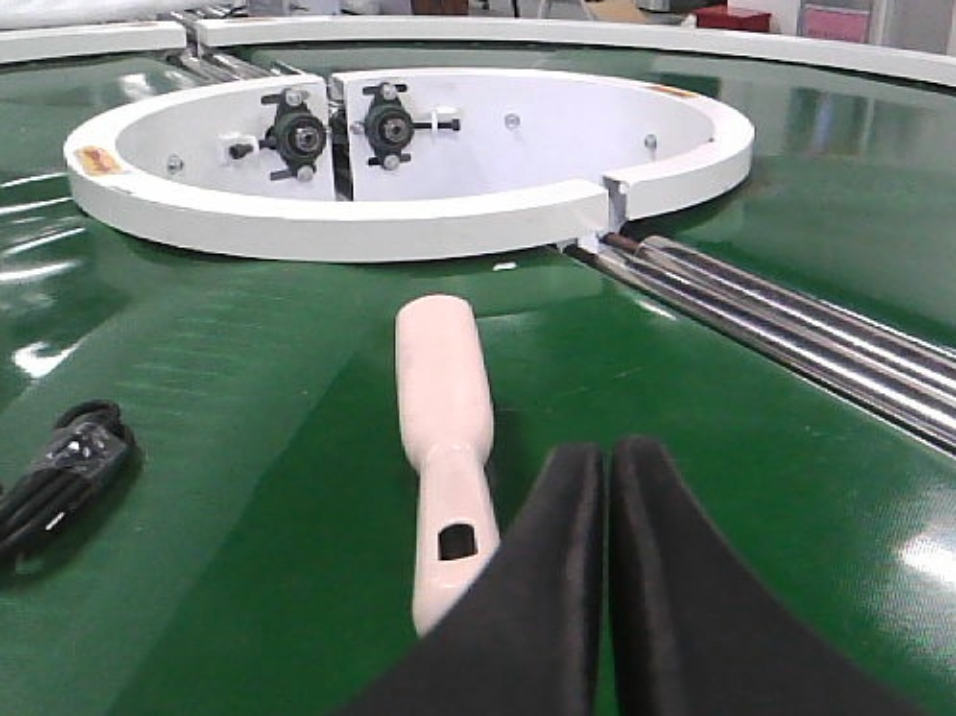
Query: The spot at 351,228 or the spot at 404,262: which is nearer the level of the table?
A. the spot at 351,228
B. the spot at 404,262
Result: B.
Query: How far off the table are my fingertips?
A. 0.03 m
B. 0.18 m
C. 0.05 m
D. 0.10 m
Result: B.
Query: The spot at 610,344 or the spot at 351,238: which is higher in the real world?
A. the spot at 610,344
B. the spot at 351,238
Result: B.
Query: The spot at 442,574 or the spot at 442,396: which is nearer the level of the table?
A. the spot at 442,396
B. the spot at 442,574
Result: A.
